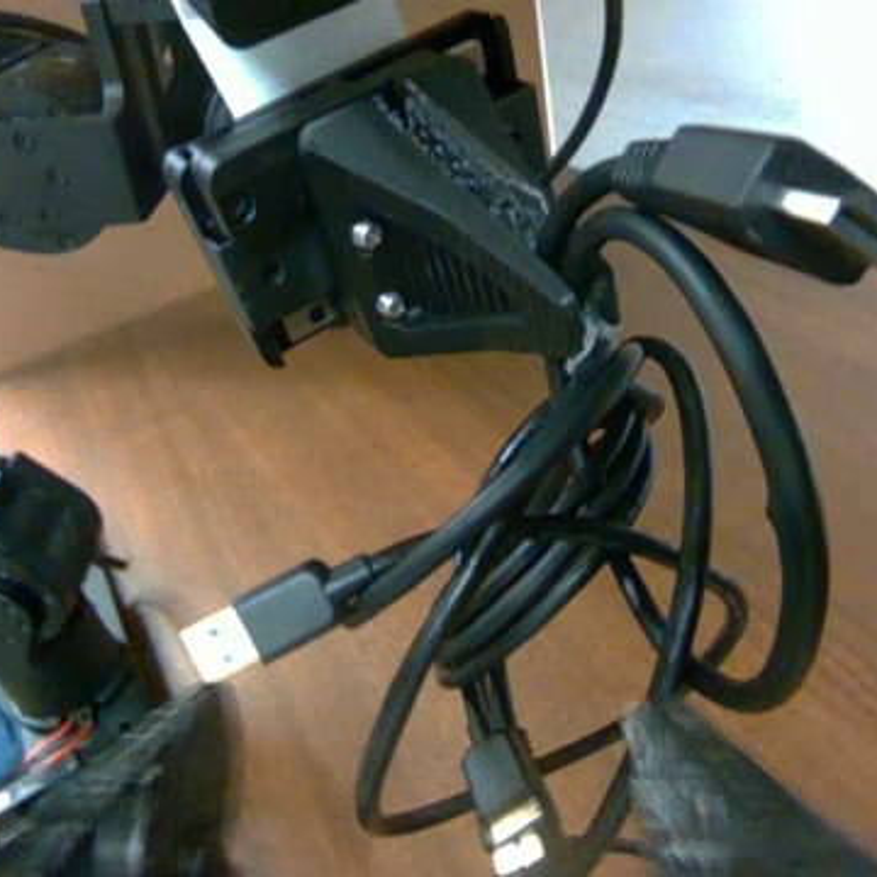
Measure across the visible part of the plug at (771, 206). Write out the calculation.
Physical span ~ 1.9 cm
Edge pixels: (753, 251), (799, 141)
Span in the image = sqrt((799 - 753)**2 + (251 - 141)**2) = 119 px
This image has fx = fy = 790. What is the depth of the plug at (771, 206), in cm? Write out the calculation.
Depth = focal length * physical span / span in the image = 790 * 1.9 / 119 = 12.6 cm
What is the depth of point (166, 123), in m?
0.27
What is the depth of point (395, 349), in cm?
21.2
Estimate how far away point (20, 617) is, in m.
0.39
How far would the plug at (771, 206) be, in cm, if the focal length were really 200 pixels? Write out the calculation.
Depth = focal length * physical span / span in the image = 200 * 1.9 / 119 = 3.2 cm
